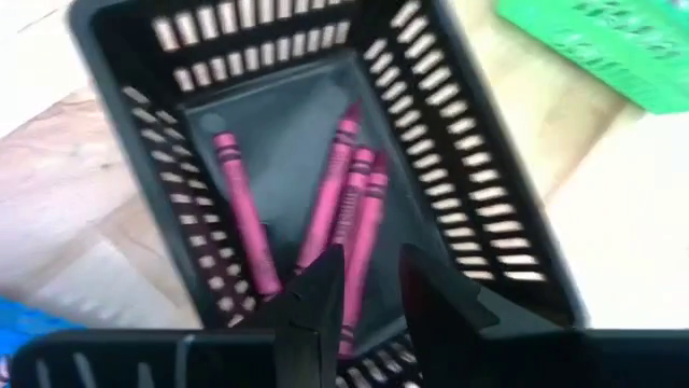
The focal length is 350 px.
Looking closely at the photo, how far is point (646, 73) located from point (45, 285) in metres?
0.294

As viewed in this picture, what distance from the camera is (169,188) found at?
0.323ft

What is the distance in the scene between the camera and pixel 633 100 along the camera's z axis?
20.6 cm

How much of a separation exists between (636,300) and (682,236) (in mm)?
56

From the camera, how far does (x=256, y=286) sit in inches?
5.52

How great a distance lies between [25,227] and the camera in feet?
0.414

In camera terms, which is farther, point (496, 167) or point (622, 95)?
point (622, 95)

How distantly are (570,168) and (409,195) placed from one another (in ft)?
0.340

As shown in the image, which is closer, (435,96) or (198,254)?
(198,254)

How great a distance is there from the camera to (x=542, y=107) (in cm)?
19.8

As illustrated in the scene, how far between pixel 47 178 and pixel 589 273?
0.260 meters

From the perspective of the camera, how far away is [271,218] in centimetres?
14.9

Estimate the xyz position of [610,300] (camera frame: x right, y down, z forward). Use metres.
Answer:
(0.149, 0.058, 0.192)

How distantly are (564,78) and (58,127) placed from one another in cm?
25.7

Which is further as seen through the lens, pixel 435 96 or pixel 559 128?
pixel 559 128

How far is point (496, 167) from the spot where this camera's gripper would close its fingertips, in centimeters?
5.8

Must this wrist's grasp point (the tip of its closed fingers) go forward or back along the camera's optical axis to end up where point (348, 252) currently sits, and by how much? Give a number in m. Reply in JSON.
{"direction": "forward", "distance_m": 0.044}

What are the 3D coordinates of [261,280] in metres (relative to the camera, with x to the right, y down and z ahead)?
(-0.033, 0.034, 0.139)

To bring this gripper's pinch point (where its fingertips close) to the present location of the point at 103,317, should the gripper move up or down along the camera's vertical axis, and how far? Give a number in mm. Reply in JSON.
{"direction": "down", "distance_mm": 26}

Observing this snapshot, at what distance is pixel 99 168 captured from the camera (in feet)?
0.444

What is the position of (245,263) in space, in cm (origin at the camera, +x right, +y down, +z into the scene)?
(-4.0, 2.7, 14.2)

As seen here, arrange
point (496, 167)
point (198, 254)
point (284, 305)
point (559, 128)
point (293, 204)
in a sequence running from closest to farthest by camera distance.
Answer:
point (284, 305) < point (198, 254) < point (496, 167) < point (293, 204) < point (559, 128)

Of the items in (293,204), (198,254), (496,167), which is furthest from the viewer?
(293,204)

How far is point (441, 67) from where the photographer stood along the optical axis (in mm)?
133

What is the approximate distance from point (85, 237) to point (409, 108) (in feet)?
0.461

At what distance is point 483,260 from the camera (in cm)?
15.0

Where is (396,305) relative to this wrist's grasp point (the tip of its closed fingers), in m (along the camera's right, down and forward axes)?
(0.014, 0.031, 0.050)
